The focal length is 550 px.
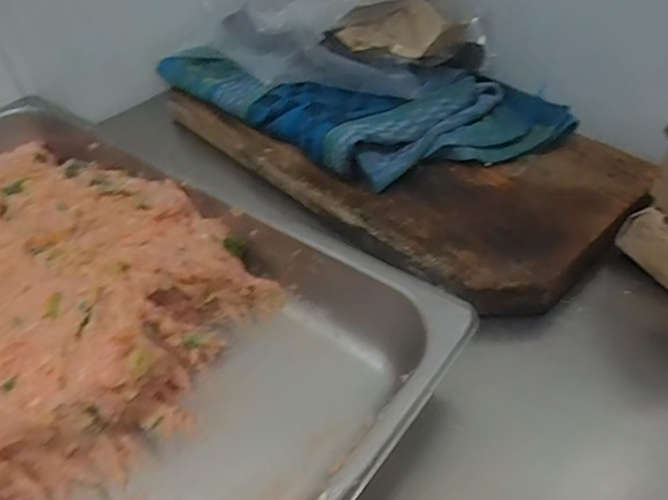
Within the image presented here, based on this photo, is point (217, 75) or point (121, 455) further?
point (217, 75)

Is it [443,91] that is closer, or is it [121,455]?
[121,455]

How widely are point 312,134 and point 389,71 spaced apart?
0.10 metres

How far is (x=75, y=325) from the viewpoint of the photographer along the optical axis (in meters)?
0.34

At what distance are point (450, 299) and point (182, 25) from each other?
19.66 inches

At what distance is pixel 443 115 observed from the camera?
0.49 m

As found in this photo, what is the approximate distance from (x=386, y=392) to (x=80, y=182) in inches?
12.27

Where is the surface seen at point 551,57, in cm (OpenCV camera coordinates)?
(23.9, -21.2, 60.1)

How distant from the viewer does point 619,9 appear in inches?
19.80

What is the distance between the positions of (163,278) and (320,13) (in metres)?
0.26

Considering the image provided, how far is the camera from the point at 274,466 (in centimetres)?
33.8

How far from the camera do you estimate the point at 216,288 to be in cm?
40.2

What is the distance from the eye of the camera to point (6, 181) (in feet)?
1.53

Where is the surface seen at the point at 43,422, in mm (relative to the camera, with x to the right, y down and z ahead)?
(-167, 99, 316)

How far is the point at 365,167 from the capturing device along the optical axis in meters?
0.46

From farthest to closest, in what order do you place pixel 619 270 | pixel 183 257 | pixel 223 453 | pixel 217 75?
pixel 217 75, pixel 619 270, pixel 183 257, pixel 223 453

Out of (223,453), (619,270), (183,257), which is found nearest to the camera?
(223,453)

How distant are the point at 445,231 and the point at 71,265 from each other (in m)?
0.28

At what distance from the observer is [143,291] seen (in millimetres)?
372

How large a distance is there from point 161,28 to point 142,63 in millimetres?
50

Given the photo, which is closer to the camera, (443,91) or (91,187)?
(91,187)

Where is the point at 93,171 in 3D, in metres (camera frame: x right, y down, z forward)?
(-0.210, -0.069, 0.477)

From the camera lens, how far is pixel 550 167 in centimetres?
46.9
